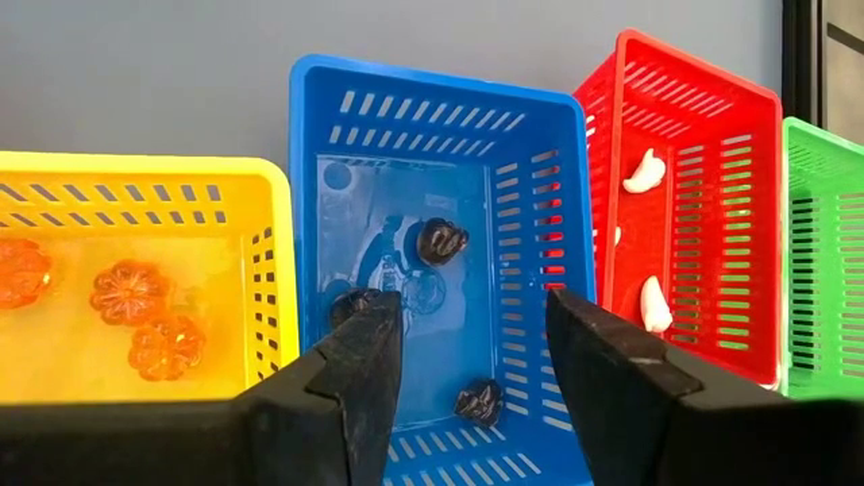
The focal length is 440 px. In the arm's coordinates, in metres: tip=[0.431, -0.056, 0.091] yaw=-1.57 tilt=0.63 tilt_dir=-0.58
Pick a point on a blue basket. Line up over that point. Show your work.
Blue basket: at (432, 243)
Spot straight below the gripper: (377, 315)
Error right in the image ≈ 0.022 m
Error up in the image ≈ 0.032 m
Image right, in the arm's axes = (cos(yaw), sin(yaw)) = (cos(-1.57), sin(-1.57)) = (0.001, -1.000)
Image up, in the arm's axes = (-sin(yaw), cos(yaw)) = (1.000, 0.001)
Move = error right * image right + error up * image up = 0.022 * (0.001, -1.000) + 0.032 * (1.000, 0.001) = (0.032, -0.022) m
Target = tip + move = (0.431, -0.056) + (0.032, -0.022) = (0.463, -0.078) m
Distance to move = sqrt(0.032^2 + (-0.022)^2) = 0.039 m
Lined up to begin with (within 0.02 m)? 0.039 >= 0.02, so no
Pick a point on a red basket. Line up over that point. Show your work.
Red basket: at (702, 122)
Spot straight below the gripper: (377, 315)
Error right in the image ≈ 0.178 m
Error up in the image ≈ 0.108 m
Image right, in the arm's axes = (cos(yaw), sin(yaw)) = (cos(-1.57), sin(-1.57)) = (0.001, -1.000)
Image up, in the arm's axes = (-sin(yaw), cos(yaw)) = (1.000, 0.001)
Move = error right * image right + error up * image up = 0.178 * (0.001, -1.000) + 0.108 * (1.000, 0.001) = (0.108, -0.178) m
Target = tip + move = (0.431, -0.056) + (0.108, -0.178) = (0.539, -0.234) m
Distance to move = sqrt(0.108^2 + (-0.178)^2) = 0.208 m
Lined up to begin with (within 0.02 m)? 0.208 >= 0.02, so no
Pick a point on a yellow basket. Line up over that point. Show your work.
Yellow basket: at (81, 182)
Spot straight below the gripper: (377, 315)
Error right in the image ≈ -0.096 m
Error up in the image ≈ 0.035 m
Image right, in the arm's axes = (cos(yaw), sin(yaw)) = (cos(-1.57), sin(-1.57)) = (0.001, -1.000)
Image up, in the arm's axes = (-sin(yaw), cos(yaw)) = (1.000, 0.001)
Move = error right * image right + error up * image up = -0.096 * (0.001, -1.000) + 0.035 * (1.000, 0.001) = (0.035, 0.096) m
Target = tip + move = (0.431, -0.056) + (0.035, 0.096) = (0.466, 0.040) m
Distance to move = sqrt(0.035^2 + 0.096^2) = 0.102 m
Lined up to begin with (within 0.02 m)? 0.102 >= 0.02, so no
